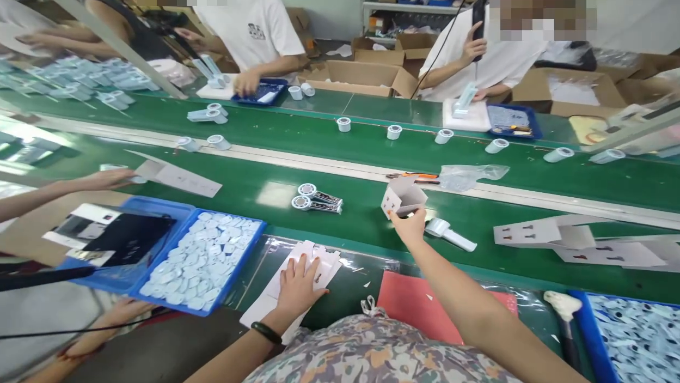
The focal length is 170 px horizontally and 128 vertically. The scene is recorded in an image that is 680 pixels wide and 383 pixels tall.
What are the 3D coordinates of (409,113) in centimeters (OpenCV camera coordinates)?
(43.2, -64.4, 103.3)

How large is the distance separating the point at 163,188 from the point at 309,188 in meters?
0.654

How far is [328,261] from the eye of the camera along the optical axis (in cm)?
52.0

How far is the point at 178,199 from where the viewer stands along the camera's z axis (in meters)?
0.798

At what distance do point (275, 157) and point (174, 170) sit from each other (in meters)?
0.306

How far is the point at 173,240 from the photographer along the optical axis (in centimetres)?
60.9

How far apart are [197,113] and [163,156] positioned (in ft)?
1.065

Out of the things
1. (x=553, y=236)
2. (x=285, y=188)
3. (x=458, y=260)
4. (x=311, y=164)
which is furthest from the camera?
(x=285, y=188)

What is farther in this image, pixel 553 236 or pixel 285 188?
pixel 285 188

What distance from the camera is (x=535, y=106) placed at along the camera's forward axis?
3.092ft

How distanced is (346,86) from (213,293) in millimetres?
1252

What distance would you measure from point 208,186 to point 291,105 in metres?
0.691

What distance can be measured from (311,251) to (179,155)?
0.737m

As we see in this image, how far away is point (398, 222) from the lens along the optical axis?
45.4cm

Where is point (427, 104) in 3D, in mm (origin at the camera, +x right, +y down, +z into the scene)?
(497, -652, 926)

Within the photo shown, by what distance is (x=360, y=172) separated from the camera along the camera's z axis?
2.119 feet

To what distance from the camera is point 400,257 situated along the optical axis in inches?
19.82

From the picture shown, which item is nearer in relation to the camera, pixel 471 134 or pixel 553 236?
pixel 553 236

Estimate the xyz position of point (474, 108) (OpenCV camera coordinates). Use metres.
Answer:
(0.650, -0.530, 0.766)

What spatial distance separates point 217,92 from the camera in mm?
988

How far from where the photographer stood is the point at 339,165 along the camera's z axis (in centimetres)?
70.1

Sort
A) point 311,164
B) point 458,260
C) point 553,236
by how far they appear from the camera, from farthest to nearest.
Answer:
point 311,164
point 458,260
point 553,236
